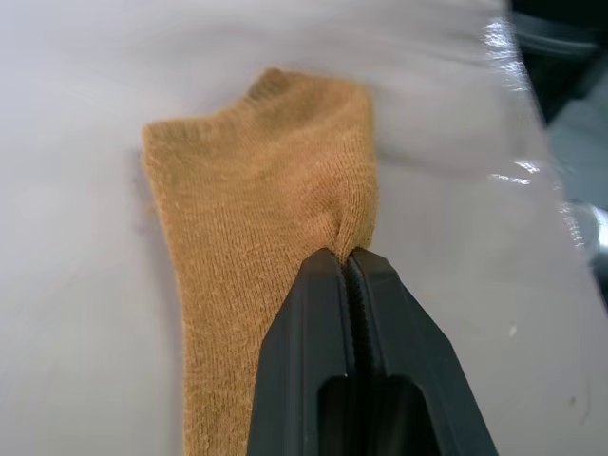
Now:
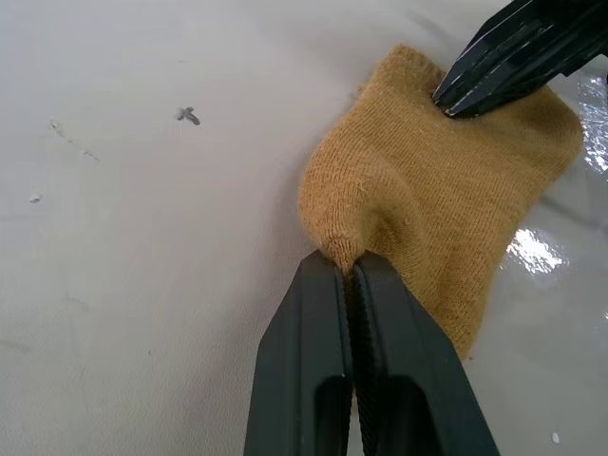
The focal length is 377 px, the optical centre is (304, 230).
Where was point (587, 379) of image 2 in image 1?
[530, 278]
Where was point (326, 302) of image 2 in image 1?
on the gripper
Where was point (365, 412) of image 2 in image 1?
on the gripper
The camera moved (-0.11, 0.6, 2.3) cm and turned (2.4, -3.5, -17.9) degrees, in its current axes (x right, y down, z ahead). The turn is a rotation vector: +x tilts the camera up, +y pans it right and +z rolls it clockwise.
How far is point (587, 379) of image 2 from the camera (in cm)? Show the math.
Same point in image 1: (530, 278)
Lens distortion: small
With the camera's turn undone = (530, 278) rotated by (-2.4, 3.5, 17.9) degrees = (535, 370)
Shift in x = 535 − 587 = -52 px
Pixels from centre = 535 − 304 = 231 px
Depth = (focal length × move right − pixels from centre × move ahead) / shift = (377 × (-0.11) − 231 × 2.3) / (-52) = (-41.47 − 531.3) / (-52) = -572.77 / (-52) = 11.0 cm
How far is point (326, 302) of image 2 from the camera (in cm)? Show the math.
Same point in image 1: it moves with the camera, so can't triangulate
Depth ≈ 7.1 cm
